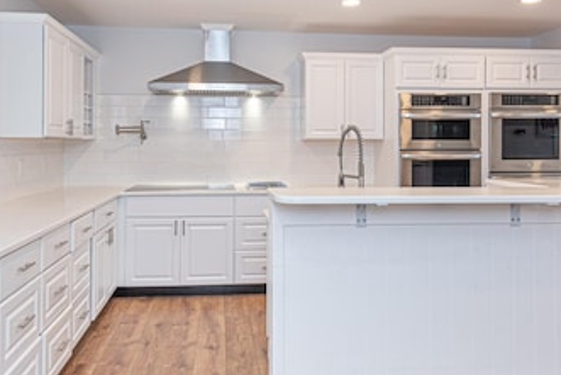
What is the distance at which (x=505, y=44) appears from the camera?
5.02 metres

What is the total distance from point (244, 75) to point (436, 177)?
186cm

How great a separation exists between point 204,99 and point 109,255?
1679 millimetres

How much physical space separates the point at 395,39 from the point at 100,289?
3.49 meters

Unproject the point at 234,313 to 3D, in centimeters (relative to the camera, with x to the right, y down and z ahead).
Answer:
(-35, 93, 388)

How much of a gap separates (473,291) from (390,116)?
85.6 inches

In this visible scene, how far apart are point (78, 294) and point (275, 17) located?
2.62 meters

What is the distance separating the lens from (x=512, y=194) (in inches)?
88.5

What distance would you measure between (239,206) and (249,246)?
0.35 meters

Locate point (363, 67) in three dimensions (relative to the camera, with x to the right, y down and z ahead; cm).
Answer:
(75, -109, 443)

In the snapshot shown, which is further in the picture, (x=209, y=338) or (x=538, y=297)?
(x=209, y=338)

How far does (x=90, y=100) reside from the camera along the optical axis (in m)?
4.35

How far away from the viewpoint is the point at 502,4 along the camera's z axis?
12.3ft

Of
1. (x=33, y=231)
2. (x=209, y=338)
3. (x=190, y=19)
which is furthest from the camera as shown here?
(x=190, y=19)

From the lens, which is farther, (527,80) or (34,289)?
(527,80)

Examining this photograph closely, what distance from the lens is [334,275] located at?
2.44 metres

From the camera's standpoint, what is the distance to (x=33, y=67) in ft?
10.4

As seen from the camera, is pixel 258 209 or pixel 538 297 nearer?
pixel 538 297

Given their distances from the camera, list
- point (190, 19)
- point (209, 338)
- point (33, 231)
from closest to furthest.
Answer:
point (33, 231) → point (209, 338) → point (190, 19)

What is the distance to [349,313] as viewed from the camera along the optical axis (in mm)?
2459

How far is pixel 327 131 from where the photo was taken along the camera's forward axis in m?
4.48

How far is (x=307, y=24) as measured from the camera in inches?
173

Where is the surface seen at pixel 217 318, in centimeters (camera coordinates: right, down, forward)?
(-46, 94, 376)
